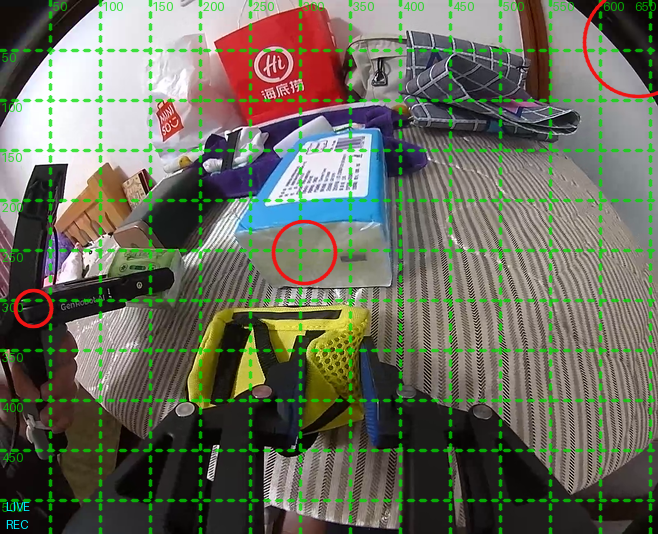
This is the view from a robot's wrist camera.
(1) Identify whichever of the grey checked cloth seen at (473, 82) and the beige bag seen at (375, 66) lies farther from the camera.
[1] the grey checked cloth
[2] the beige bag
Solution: 2
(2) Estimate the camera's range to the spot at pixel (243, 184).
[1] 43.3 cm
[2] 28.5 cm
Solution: 2
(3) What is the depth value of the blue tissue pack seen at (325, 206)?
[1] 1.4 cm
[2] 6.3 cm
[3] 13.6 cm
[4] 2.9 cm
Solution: 3
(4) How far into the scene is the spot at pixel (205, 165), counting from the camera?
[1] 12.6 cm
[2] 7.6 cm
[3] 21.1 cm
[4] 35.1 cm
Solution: 4
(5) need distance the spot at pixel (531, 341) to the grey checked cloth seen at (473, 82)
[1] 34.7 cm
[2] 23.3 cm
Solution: 1
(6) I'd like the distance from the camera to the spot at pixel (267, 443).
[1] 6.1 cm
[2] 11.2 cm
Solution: 1
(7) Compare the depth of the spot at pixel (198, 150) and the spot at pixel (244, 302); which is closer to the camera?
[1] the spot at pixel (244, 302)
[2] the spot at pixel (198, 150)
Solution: 1
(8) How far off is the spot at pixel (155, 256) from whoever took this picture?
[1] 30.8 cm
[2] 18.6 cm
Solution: 2
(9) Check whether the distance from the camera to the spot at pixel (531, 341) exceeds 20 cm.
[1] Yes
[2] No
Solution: 2
